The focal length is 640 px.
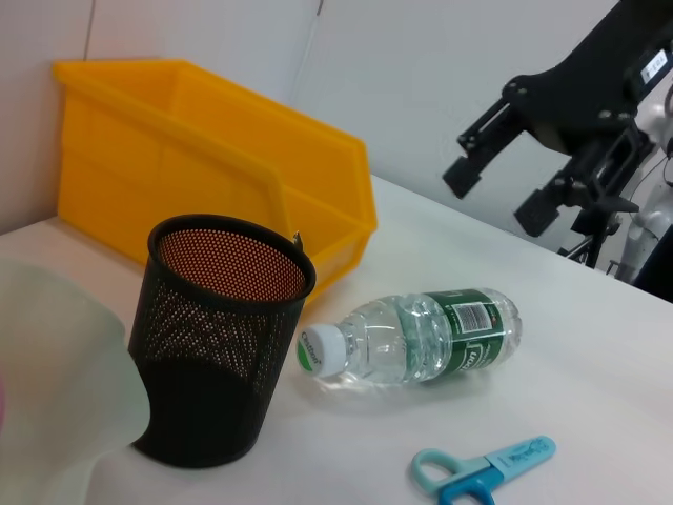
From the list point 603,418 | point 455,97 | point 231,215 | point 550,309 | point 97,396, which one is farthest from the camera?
point 455,97

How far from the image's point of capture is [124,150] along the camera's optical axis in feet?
1.44

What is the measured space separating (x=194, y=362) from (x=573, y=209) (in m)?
0.64

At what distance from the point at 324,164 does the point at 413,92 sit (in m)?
0.34

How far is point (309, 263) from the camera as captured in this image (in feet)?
1.08

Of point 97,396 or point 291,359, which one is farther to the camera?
point 291,359

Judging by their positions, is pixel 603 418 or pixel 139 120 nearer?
pixel 139 120

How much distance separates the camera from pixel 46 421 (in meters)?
0.30

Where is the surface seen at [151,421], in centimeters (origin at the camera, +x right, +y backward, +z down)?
(-8.6, -31.3, 8.1)

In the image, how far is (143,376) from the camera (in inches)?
12.14

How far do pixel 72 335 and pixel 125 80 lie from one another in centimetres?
24.5

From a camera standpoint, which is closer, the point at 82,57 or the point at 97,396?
the point at 97,396

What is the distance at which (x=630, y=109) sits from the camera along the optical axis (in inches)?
14.66

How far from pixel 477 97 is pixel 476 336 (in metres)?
0.43

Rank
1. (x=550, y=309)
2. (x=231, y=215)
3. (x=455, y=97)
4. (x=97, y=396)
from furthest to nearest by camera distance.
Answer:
(x=455, y=97) > (x=550, y=309) > (x=231, y=215) > (x=97, y=396)

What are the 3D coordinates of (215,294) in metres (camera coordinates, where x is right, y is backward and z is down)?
(-0.049, -0.277, 0.017)

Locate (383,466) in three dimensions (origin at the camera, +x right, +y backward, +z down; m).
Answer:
(0.031, -0.368, 0.121)

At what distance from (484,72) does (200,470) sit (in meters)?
0.61

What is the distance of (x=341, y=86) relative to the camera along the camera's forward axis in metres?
0.83

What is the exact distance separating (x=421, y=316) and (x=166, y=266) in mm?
198

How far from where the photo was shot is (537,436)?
0.44 meters

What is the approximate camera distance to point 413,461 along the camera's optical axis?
375 mm

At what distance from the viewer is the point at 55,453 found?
0.949ft
